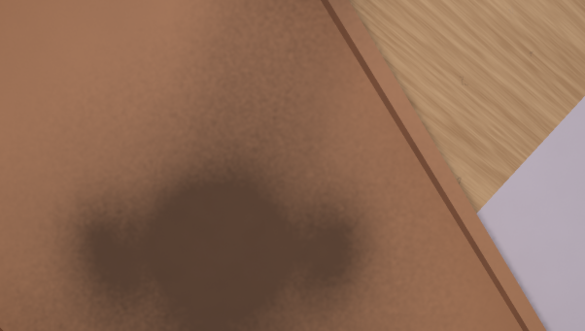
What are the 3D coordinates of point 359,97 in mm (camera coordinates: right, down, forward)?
(25, -26, 199)

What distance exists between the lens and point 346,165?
0.676 ft

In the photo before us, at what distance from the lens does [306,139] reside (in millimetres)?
203

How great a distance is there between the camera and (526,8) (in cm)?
19.7

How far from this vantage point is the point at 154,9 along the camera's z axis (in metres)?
0.19

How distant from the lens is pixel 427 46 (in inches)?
7.83

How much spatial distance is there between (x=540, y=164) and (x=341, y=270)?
0.295ft

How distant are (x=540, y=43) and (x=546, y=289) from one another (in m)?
0.10

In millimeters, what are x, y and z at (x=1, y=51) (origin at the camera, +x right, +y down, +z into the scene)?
(-105, -41, 189)

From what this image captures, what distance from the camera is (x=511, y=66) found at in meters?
0.20

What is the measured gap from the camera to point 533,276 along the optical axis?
22.6 centimetres

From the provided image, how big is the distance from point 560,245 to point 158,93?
0.17 meters

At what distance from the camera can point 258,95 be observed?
19.7 cm
